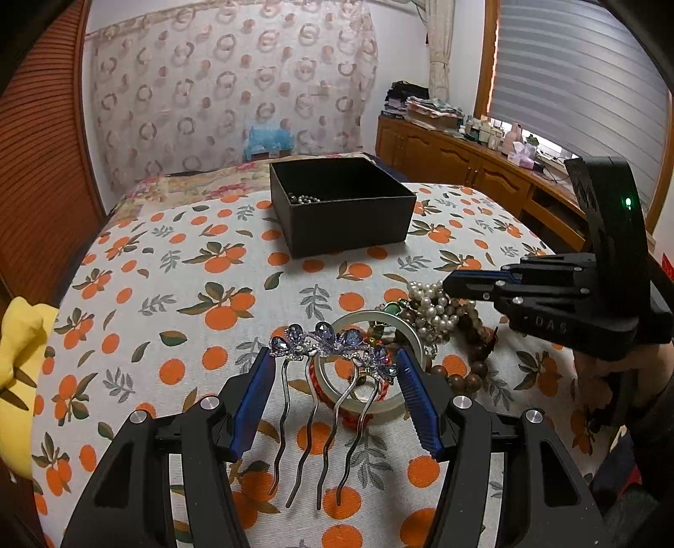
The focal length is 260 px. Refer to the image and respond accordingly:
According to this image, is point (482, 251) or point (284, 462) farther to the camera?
point (482, 251)

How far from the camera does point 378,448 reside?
0.129 meters

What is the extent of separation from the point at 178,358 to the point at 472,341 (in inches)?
8.81

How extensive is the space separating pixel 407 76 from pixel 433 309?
2516 millimetres

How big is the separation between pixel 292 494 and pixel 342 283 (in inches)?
6.62

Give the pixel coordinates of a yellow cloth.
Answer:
(17, 358)

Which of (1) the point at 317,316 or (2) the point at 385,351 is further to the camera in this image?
(1) the point at 317,316

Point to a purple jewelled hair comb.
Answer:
(333, 342)

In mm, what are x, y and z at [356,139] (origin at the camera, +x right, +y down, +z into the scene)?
(173, -1280, 1999)

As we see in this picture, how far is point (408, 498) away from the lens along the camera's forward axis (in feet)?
0.346

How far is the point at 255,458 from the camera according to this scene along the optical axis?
11.8 centimetres

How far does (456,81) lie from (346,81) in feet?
3.001

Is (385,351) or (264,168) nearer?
(385,351)

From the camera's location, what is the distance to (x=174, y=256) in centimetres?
23.7

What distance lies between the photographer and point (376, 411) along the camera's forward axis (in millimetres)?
138

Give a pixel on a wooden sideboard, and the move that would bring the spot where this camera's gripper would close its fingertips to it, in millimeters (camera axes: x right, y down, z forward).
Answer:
(464, 169), offset (789, -763, 1221)

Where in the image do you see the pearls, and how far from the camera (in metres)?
(428, 303), 0.180 metres

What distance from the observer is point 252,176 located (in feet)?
3.815

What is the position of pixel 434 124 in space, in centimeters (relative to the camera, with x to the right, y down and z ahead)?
(68.8, -113.3, 146.7)

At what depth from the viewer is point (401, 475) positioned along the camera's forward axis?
11.6cm

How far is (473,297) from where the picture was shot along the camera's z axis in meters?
0.167
